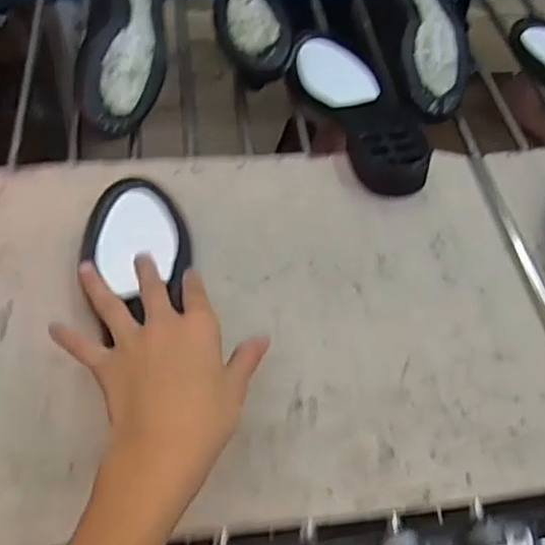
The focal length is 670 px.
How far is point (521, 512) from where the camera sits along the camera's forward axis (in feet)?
1.556

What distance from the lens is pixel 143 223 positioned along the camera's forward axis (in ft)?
1.921

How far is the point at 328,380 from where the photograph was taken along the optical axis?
0.518m

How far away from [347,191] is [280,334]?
169 mm

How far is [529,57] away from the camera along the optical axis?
2.465 ft

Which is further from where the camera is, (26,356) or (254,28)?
(254,28)

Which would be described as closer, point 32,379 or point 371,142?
point 32,379

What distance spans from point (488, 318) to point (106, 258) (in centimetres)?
32.3

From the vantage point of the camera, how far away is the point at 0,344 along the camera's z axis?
54.2 cm

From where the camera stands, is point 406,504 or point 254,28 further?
point 254,28

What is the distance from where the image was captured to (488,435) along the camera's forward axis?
49.5 centimetres

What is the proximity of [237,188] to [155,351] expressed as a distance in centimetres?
26.6

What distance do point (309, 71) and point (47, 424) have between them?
44.1cm

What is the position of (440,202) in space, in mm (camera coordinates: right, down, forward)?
(163, -67, 632)

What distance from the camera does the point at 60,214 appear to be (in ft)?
2.015

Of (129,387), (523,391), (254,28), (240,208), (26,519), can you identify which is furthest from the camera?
(254,28)

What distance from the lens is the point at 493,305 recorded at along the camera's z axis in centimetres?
55.9

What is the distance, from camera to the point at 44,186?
2.093 feet

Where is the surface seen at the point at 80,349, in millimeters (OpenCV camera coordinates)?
(-118, 47, 424)

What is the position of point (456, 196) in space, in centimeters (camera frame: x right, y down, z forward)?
(18.0, -7.4, 64.0)

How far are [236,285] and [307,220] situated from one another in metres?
0.097

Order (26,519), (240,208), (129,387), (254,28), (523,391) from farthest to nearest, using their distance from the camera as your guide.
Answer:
(254,28), (240,208), (523,391), (26,519), (129,387)

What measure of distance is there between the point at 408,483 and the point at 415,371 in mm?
88
